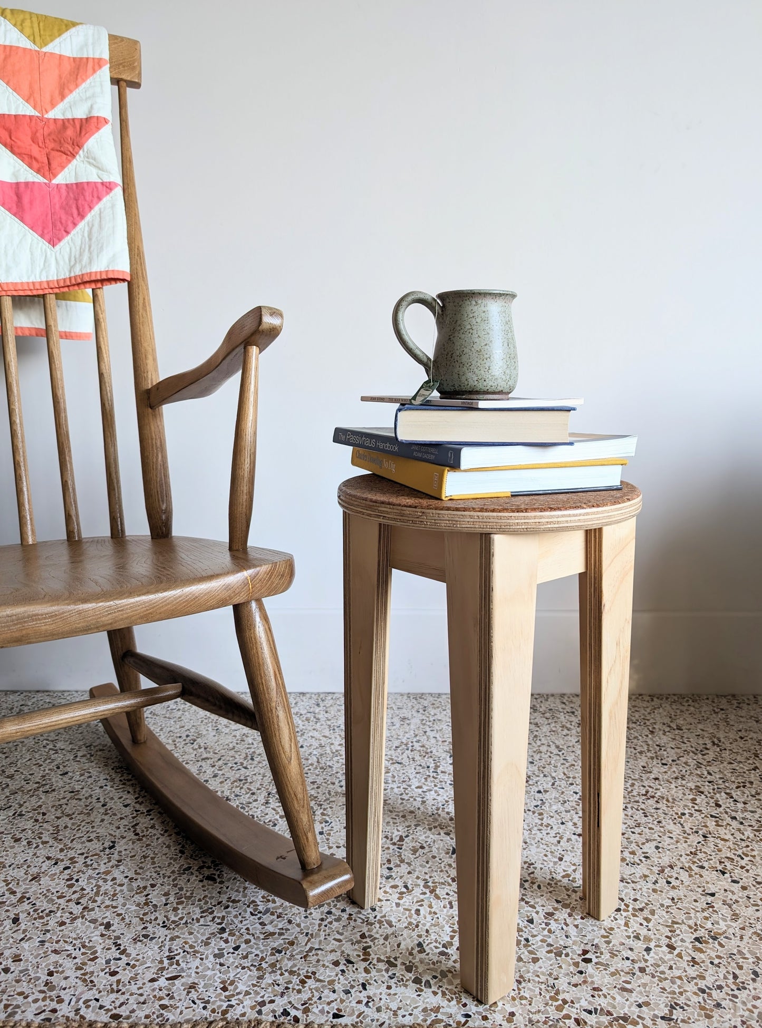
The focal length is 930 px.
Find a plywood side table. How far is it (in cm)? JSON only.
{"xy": [491, 685], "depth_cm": 83.6}
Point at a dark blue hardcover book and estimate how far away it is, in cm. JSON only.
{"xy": [444, 451], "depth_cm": 85.0}
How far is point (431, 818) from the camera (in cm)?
122.3
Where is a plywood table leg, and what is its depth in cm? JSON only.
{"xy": [491, 742], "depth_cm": 84.7}
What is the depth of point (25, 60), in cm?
119.0
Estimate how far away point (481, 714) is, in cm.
84.7
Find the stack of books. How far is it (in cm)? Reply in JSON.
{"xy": [488, 447], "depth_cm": 85.5}
